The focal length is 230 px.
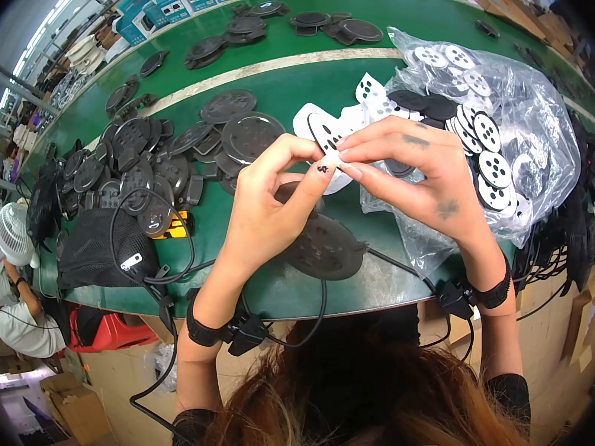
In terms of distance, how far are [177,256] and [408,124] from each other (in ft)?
1.11

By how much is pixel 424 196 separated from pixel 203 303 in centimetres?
22.0

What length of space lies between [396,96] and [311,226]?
0.26 metres

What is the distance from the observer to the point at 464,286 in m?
0.22

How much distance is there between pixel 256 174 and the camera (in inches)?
6.01

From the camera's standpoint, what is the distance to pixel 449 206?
13.1cm

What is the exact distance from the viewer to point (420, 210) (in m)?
0.14

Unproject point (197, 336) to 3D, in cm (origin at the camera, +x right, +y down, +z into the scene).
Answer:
(-11.2, 13.0, 21.9)

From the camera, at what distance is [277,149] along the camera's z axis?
0.15 metres

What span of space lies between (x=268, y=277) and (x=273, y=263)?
19 mm

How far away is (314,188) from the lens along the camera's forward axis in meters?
0.16

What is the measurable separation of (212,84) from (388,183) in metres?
0.38

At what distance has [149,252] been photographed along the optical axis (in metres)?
0.28

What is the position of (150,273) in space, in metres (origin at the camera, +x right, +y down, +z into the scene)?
(-0.215, 0.074, 0.279)

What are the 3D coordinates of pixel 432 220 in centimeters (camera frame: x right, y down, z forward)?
(9.6, -0.2, 14.3)

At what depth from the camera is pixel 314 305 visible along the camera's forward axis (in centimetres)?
26.7

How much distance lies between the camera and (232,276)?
18.3 cm
